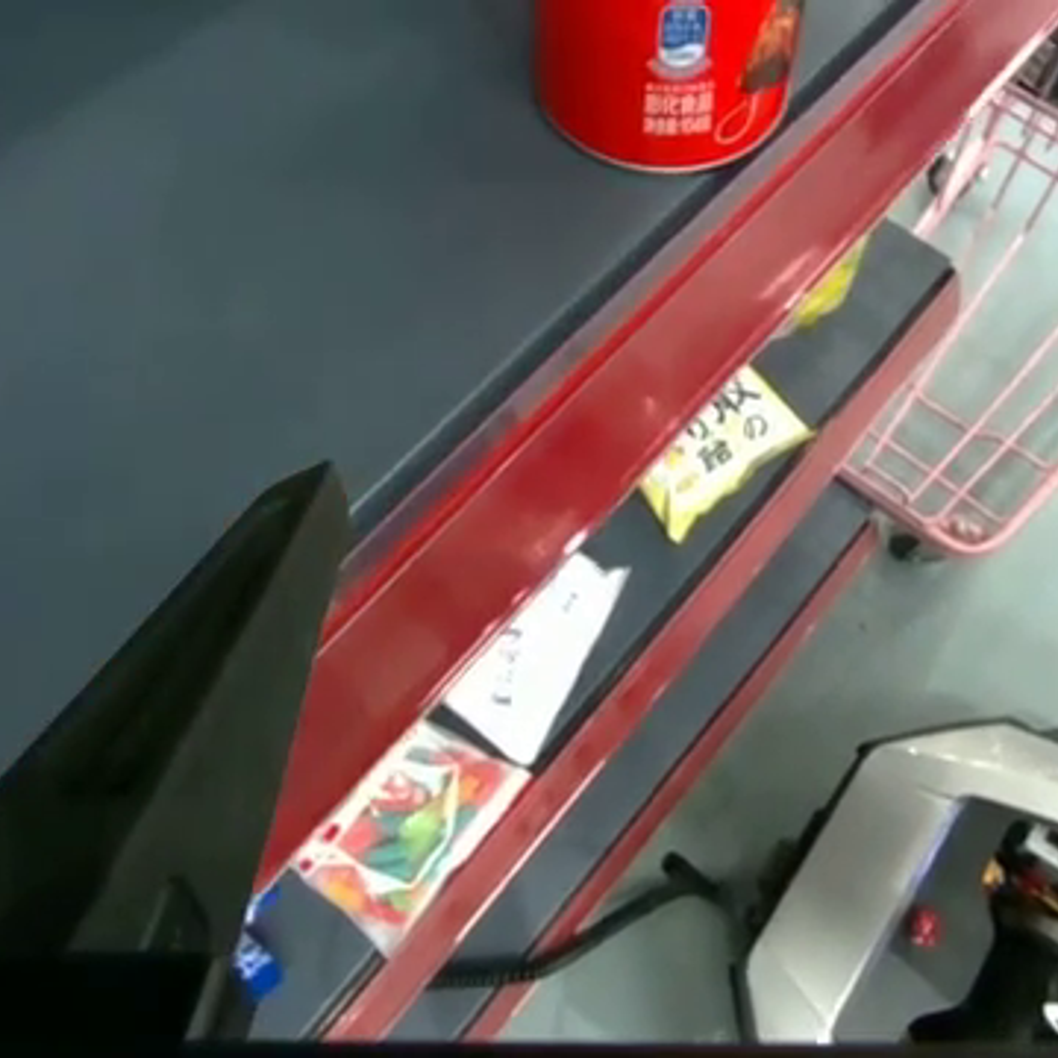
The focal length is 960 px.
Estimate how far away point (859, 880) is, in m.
0.865
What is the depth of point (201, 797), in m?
0.087
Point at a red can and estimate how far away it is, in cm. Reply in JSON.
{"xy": [662, 72], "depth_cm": 21.0}
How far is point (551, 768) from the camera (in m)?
0.599
